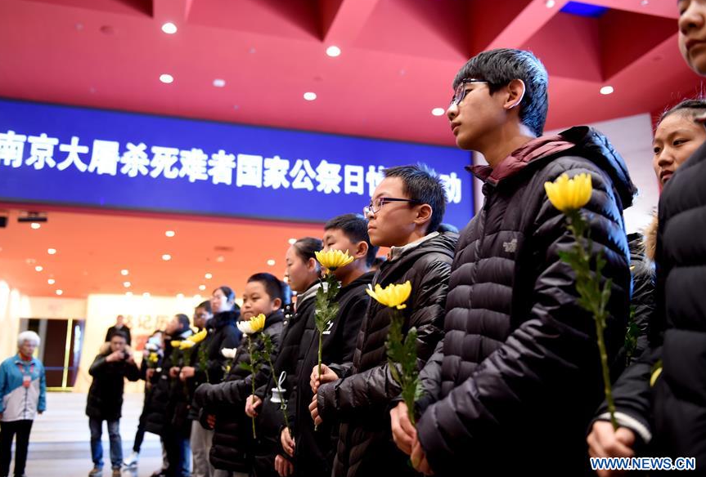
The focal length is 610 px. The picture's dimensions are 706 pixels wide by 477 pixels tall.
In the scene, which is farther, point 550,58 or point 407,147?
point 407,147

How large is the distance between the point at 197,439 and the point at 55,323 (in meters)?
17.1

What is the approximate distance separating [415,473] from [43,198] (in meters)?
4.92

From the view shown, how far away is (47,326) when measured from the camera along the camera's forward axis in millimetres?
19835

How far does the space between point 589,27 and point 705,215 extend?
525 cm

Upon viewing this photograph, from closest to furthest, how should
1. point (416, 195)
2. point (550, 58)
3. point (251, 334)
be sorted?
1. point (416, 195)
2. point (251, 334)
3. point (550, 58)

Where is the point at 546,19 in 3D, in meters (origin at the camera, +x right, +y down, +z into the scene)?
(1.54, -1.75, 4.83)

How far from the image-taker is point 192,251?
33.2 ft

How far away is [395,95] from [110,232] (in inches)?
195

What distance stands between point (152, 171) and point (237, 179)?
815mm

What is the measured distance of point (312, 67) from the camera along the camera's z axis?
552 centimetres

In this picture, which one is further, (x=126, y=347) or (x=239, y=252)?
(x=239, y=252)

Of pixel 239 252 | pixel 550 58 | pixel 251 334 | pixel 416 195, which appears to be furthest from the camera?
pixel 239 252

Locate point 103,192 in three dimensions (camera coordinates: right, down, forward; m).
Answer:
(-2.37, -0.44, 5.76)

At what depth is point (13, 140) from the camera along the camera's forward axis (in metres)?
5.60

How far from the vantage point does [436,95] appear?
601 cm

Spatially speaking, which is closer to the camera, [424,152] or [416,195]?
[416,195]

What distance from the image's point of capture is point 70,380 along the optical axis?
66.3 feet

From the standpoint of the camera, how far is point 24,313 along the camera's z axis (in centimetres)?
1932

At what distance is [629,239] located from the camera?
2.22 m

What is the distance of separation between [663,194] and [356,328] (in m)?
1.60

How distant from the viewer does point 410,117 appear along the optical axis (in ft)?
21.1

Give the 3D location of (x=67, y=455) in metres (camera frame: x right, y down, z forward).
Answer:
(-3.57, 2.71, 7.58)
